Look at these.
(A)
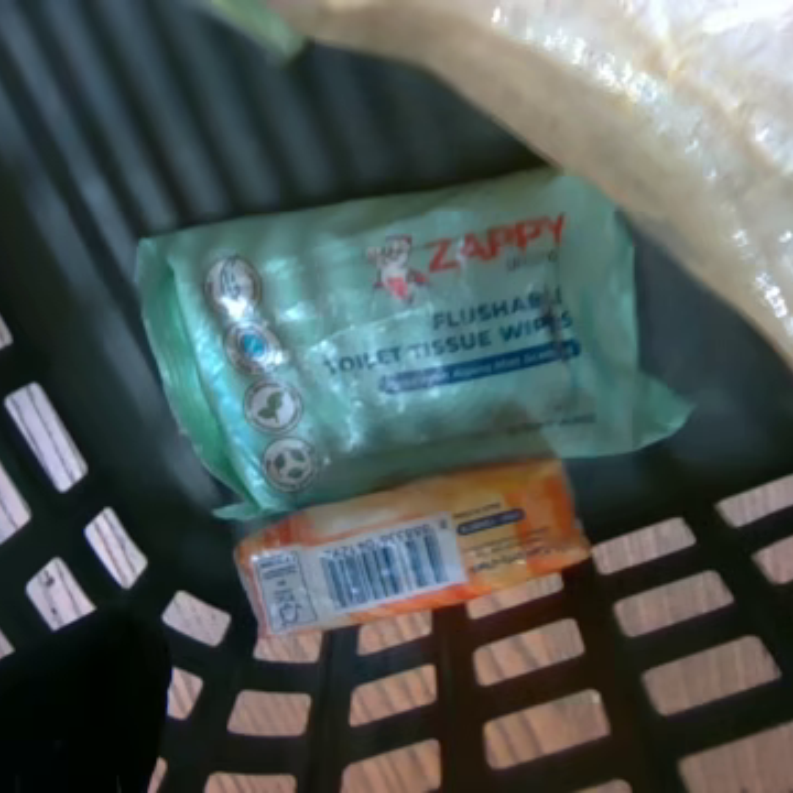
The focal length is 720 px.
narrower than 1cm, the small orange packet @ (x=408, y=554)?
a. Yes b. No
b. No
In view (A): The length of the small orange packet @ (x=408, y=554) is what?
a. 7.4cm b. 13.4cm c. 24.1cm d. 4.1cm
a. 7.4cm
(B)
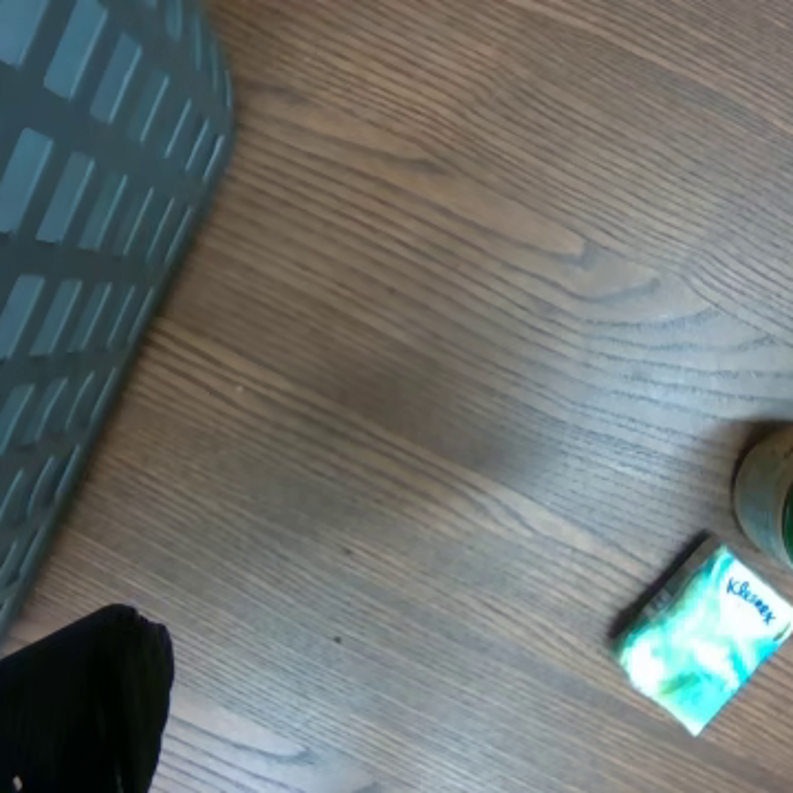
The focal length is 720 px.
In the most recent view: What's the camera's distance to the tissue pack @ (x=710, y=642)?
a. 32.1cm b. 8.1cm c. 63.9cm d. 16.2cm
a. 32.1cm
